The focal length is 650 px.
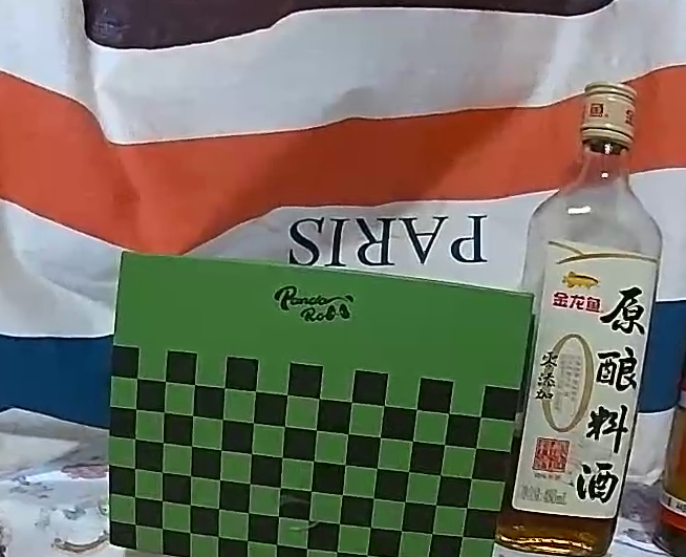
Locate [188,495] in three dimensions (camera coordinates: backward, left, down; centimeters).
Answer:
(-26.2, 6.9, 9.1)

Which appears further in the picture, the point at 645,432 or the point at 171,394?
the point at 645,432

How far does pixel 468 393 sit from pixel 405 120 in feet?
0.584

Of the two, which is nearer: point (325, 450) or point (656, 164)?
point (325, 450)

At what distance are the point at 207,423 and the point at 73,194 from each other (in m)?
0.158

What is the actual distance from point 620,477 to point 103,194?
316mm

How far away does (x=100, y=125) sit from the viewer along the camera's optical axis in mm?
340

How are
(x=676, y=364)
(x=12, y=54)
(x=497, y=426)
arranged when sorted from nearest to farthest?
(x=497, y=426)
(x=12, y=54)
(x=676, y=364)

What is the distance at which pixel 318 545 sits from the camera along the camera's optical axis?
0.845 ft

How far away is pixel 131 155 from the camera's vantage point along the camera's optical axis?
13.63 inches

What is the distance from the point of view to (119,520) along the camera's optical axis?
26.4cm

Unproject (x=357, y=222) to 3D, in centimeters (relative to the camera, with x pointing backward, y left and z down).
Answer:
(-41.1, -0.9, -3.6)

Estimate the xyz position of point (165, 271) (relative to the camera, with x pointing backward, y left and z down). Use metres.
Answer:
(-0.264, 0.074, -0.005)

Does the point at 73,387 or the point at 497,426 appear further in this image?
the point at 73,387

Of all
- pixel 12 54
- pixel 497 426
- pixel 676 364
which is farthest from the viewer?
pixel 676 364

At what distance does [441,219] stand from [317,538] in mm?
224

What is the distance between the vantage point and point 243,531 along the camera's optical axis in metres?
0.260

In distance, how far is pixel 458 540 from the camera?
253 mm

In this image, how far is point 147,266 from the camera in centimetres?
26.5

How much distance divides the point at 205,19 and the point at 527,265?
231 mm

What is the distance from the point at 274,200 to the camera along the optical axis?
0.369 metres

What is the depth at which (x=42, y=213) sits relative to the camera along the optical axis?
326mm

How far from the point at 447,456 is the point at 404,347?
4.9cm
